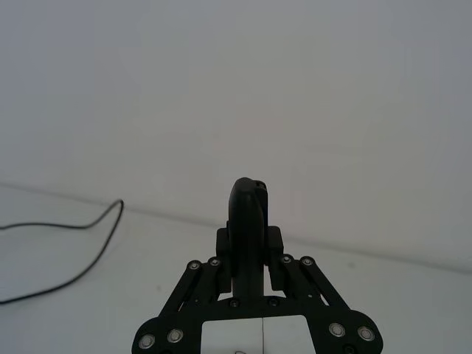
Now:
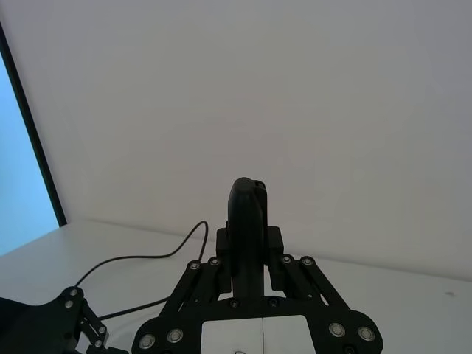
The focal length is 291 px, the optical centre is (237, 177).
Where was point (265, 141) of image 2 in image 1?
[199, 114]
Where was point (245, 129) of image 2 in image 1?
[180, 99]
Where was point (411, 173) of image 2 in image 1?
[331, 159]
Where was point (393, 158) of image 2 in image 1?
[317, 143]
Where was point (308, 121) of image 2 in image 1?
[243, 98]
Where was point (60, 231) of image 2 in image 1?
out of view
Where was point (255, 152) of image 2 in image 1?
[188, 124]
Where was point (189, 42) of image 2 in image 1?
out of view
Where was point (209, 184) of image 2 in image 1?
[137, 153]
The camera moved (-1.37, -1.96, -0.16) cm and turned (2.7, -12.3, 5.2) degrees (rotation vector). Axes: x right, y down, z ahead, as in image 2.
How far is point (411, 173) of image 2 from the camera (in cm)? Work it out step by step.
In image 1: (331, 159)
Lens distortion: small
Without the rotation = (331, 159) rotated by (-2.7, 12.3, -5.2) degrees = (404, 159)
Disparity in y = 159 − 173 = -14 px
Pixels from centre = 159 − 177 = -18 px
Depth = (focal length × move down − pixels from centre × move ahead) / disparity = (291 × (-1.96) − (-18) × (-0.16)) / (-14) = (-570.36 − 2.88) / (-14) = -573.24 / (-14) = 40.9 cm
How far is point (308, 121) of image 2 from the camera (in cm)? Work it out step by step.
In image 1: (243, 98)
Lens distortion: small
Without the rotation = (243, 98) rotated by (-2.7, 12.3, -5.2) degrees = (299, 108)
Disparity in y = 108 − 121 = -13 px
Pixels from centre = 108 − 177 = -69 px
Depth = (focal length × move down − pixels from centre × move ahead) / disparity = (291 × (-1.96) − (-69) × (-0.16)) / (-13) = (-570.36 − 11.04) / (-13) = -581.4 / (-13) = 44.7 cm
